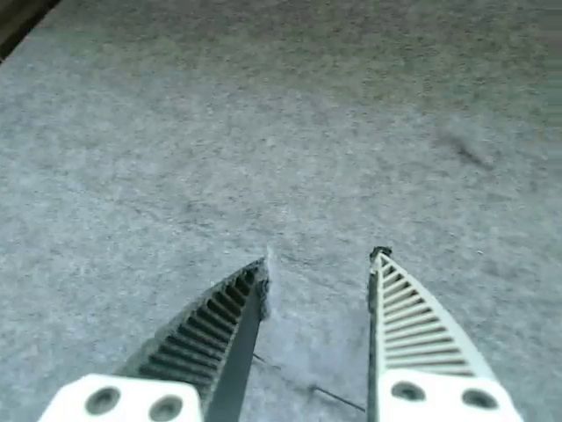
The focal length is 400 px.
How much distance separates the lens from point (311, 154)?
0.268 meters

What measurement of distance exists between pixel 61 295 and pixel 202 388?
0.206m

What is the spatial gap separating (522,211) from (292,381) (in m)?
0.156

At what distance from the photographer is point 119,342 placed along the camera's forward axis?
22.7 centimetres

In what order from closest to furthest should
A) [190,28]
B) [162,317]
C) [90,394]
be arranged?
[90,394] → [162,317] → [190,28]

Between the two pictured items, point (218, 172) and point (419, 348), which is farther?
point (218, 172)

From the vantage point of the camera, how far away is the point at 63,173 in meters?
0.299

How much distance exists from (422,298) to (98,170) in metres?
0.261

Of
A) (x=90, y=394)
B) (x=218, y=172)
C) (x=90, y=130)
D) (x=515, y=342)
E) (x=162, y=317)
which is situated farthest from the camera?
(x=90, y=130)

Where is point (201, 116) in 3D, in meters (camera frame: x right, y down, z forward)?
(-0.060, -0.071, 0.303)

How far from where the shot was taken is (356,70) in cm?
29.8

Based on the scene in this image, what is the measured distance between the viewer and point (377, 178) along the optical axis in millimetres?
250

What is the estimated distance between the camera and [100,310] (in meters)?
0.239

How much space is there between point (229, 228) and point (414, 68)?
0.177m

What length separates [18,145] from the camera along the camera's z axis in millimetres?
323

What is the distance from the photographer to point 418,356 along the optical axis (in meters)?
0.086

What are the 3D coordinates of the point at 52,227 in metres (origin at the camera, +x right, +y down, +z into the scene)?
(-0.158, 0.012, 0.276)

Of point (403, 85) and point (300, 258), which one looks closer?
point (300, 258)

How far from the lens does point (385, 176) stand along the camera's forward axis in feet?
0.818

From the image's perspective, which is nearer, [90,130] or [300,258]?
[300,258]

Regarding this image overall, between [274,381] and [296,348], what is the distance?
0.020m

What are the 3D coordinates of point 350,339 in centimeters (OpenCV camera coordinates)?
(3.6, 6.7, 20.6)

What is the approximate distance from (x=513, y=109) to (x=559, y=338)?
145mm
